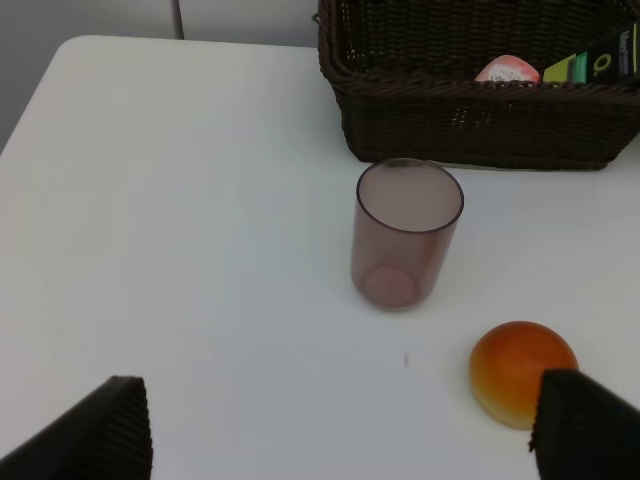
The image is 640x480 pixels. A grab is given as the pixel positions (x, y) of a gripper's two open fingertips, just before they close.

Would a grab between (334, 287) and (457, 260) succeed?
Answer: No

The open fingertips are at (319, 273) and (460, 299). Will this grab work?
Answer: No

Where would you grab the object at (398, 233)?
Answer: [[339, 209], [469, 237]]

